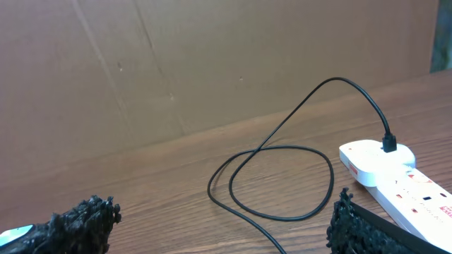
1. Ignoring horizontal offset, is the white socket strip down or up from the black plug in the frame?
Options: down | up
down
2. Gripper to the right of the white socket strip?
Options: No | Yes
No
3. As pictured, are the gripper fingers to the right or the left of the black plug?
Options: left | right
left
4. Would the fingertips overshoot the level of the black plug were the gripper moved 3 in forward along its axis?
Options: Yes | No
No
